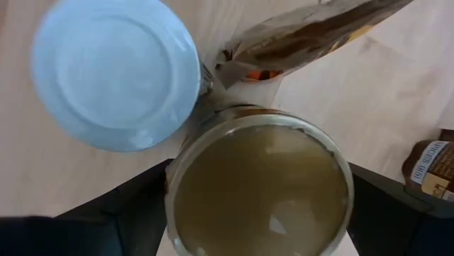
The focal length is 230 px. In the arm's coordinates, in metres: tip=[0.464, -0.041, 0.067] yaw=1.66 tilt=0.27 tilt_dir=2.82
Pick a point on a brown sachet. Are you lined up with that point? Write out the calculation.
Brown sachet: pixel (311, 32)
Going straight down, the gripper lands at: (250, 167)
Error right in the picture ≈ 0.008 m
Error up in the picture ≈ 0.049 m
Picture right, in the arm's axes = (cos(yaw), sin(yaw)) = (cos(1.66), sin(1.66)) = (-0.089, 0.996)
Picture up, in the arm's axes = (-sin(yaw), cos(yaw)) = (-0.996, -0.089)
Move = error right × picture right + error up × picture up = 0.008 × (-0.089, 0.996) + 0.049 × (-0.996, -0.089) = (-0.050, 0.004) m
New position = tip + move = (0.464, -0.041) + (-0.050, 0.004) = (0.414, -0.037) m
Distance to move = √((-0.050)² + 0.004²) = 0.050 m
Lined up (within 0.02 m)? 0.050 ≥ 0.02, so no
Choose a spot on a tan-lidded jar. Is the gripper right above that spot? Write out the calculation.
Tan-lidded jar: pixel (259, 188)
Going straight down, the gripper lands at: (250, 167)
Error right in the picture ≈ -0.006 m, ignoring height (the point only appears right of the landing spot because of the viewpoint)
Error up in the picture ≈ 0.005 m, ignoring height (the point only appears below the landing spot because of the viewpoint)
Picture right, in the arm's axes = (cos(yaw), sin(yaw)) = (cos(1.66), sin(1.66)) = (-0.089, 0.996)
Picture up, in the arm's axes = (-sin(yaw), cos(yaw)) = (-0.996, -0.089)
Move = error right × picture right + error up × picture up = -0.006 × (-0.089, 0.996) + 0.005 × (-0.996, -0.089) = (-0.004, -0.006) m
New position = tip + move = (0.464, -0.041) + (-0.004, -0.006) = (0.460, -0.047) m
Distance to move = √((-0.004)² + (-0.006)²) = 0.007 m
Lined up (within 0.02 m)? 0.007 < 0.02, so yes
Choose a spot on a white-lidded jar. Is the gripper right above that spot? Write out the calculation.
White-lidded jar: pixel (115, 73)
Going straight down, the gripper lands at: (250, 167)
Error right in the picture ≈ -0.045 m
Error up in the picture ≈ 0.038 m
Picture right, in the arm's axes = (cos(yaw), sin(yaw)) = (cos(1.66), sin(1.66)) = (-0.089, 0.996)
Picture up, in the arm's axes = (-sin(yaw), cos(yaw)) = (-0.996, -0.089)
Move = error right × picture right + error up × picture up = -0.045 × (-0.089, 0.996) + 0.038 × (-0.996, -0.089) = (-0.034, -0.048) m
New position = tip + move = (0.464, -0.041) + (-0.034, -0.048) = (0.430, -0.089) m
Distance to move = √((-0.034)² + (-0.048)²) = 0.059 m
Lined up (within 0.02 m)? 0.059 ≥ 0.02, so no
